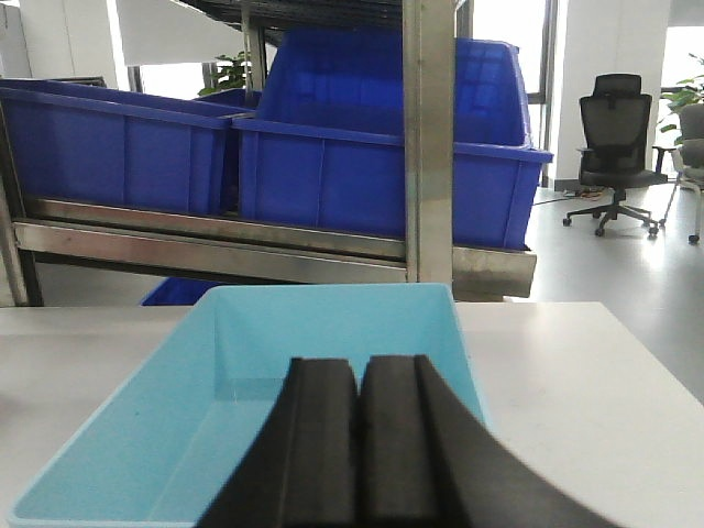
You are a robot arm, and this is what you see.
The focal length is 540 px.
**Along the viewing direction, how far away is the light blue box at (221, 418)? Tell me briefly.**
Around 51.2 cm.

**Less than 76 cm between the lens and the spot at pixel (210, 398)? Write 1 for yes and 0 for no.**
1

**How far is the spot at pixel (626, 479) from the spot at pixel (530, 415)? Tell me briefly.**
10.0 cm

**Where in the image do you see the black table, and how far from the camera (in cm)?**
There isn't a black table in this view.

